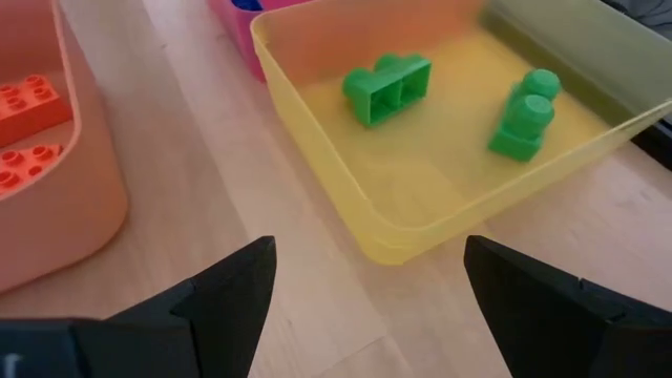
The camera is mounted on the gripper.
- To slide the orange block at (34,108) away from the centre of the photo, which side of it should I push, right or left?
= right
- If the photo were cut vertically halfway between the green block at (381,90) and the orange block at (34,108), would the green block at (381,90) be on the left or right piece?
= right
